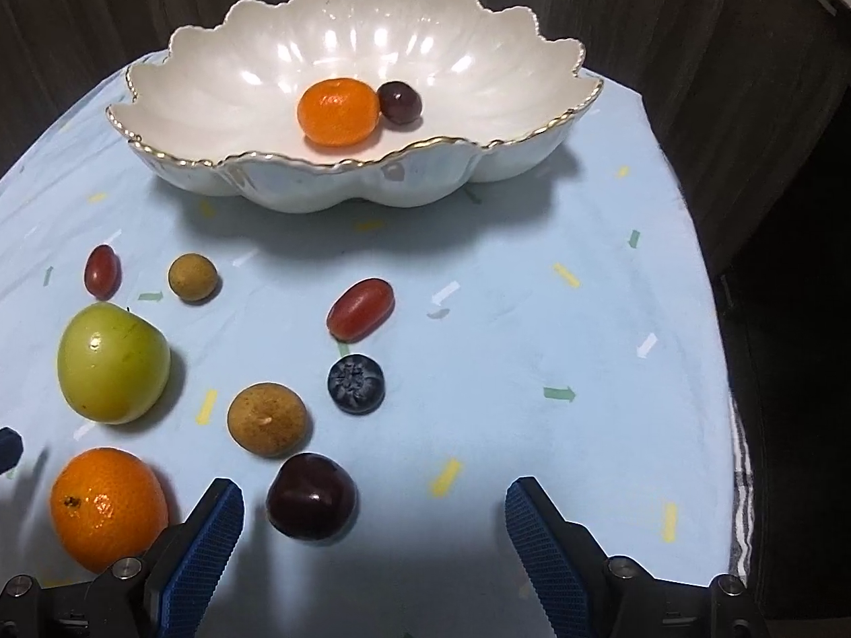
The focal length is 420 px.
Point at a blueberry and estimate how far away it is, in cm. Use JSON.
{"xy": [354, 383], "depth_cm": 15.0}
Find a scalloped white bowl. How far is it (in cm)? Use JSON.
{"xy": [208, 116], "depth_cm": 23.2}
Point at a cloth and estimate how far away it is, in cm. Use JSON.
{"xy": [549, 340], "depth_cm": 16.5}
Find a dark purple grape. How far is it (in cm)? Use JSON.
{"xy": [399, 103], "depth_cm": 20.5}
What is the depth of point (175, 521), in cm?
13.9
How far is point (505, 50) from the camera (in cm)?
22.2
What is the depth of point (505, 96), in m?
0.23
